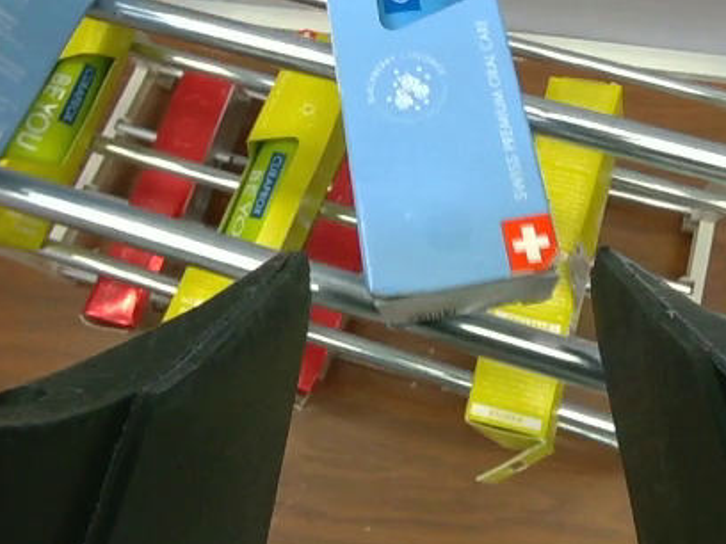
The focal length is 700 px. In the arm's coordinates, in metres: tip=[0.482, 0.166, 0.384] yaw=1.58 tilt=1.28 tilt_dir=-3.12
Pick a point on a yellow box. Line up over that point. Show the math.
Yellow box: pixel (515, 402)
Spot straight below the gripper: (448, 265)
Gap right in the image ≈ 0.021 m
Gap up in the image ≈ -0.016 m
Image right, in the arm's axes = (cos(yaw), sin(yaw)) = (cos(1.58), sin(1.58)) = (-0.009, 1.000)
Image up, in the arm's axes = (-sin(yaw), cos(yaw)) = (-1.000, -0.009)
Move = gap right × image right + gap up × image up = 0.021 × (-0.009, 1.000) + (-0.016) × (-1.000, -0.009) = (0.016, 0.021) m
Target = tip + move = (0.482, 0.166) + (0.016, 0.021) = (0.498, 0.187) m
Distance to move = √(0.016² + 0.021²) = 0.026 m
Already lined up (within 0.02 m)? 0.026 ≥ 0.02, so no
